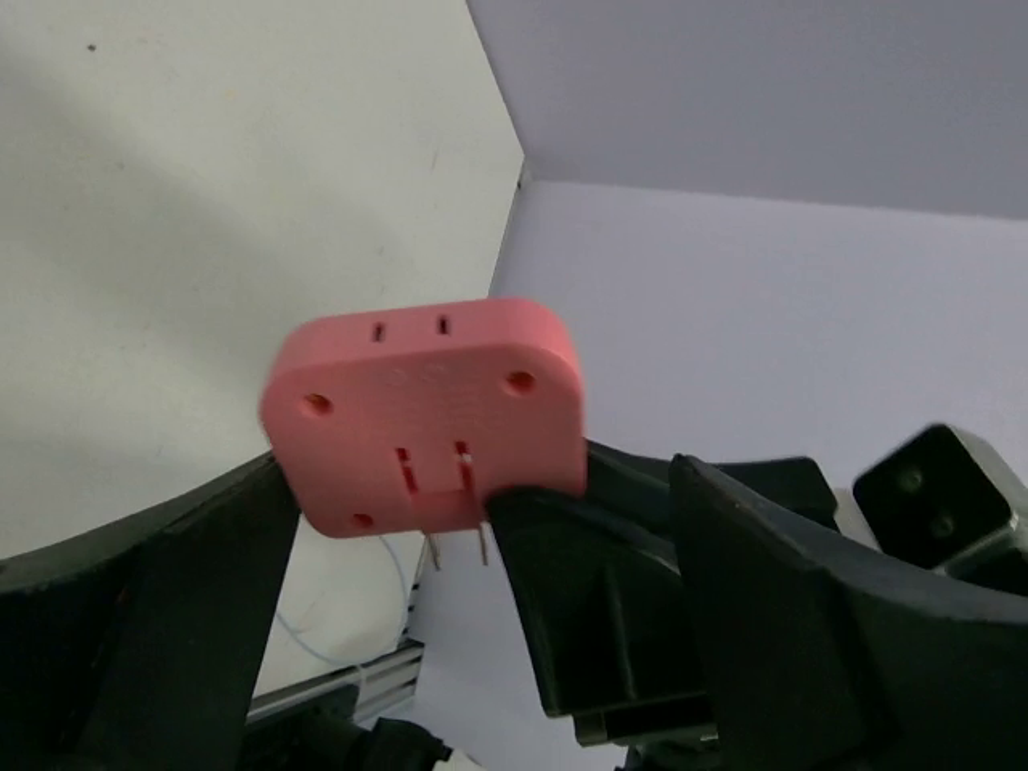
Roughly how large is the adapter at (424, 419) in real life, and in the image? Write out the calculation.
True span ≈ 6.3 cm
Endpoints: (268, 437), (584, 402)
Span in the image = √((584 − 268)² + (437 − 402)²) = 318 px
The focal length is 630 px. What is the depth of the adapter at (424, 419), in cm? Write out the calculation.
Distance = focal length × true span ÷ span in the image = 630 × 6.3 ÷ 318 = 12.5 cm
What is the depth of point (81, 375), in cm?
32.6
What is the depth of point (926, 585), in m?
0.074
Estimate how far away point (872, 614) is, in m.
0.066
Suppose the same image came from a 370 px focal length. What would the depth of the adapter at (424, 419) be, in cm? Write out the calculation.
Distance = focal length × true span ÷ span in the image = 370 × 6.3 ÷ 318 = 7.3 cm
